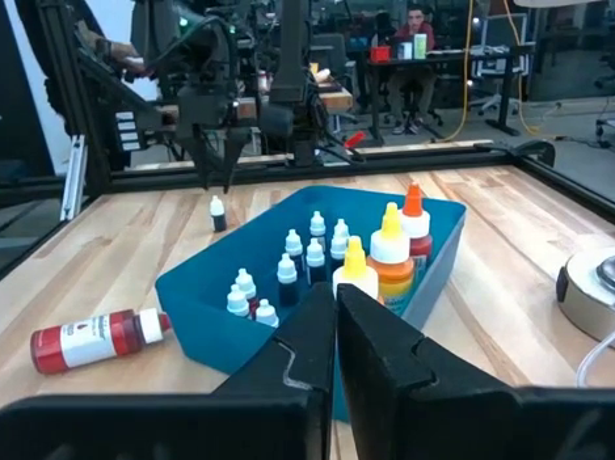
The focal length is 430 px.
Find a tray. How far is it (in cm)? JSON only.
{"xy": [222, 338], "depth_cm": 30.0}
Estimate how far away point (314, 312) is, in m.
0.087
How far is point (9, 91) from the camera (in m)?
2.940
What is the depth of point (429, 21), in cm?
339.4
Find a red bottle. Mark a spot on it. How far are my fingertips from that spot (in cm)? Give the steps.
Where the fingertips would meet: at (342, 308), depth ≈ 10.9 cm
Red bottle: at (68, 346), depth ≈ 32.2 cm
Ahead = object depth - fingertip depth = 32.2 - 10.9 = 21.3 cm
Right of the fingertips ≈ -18.7 cm
Down from the fingertips ≈ 6.6 cm
Distance = √(ahead² + right² + down²) = √(21.3² + (-18.7)² + 6.6²) = 29.1 cm
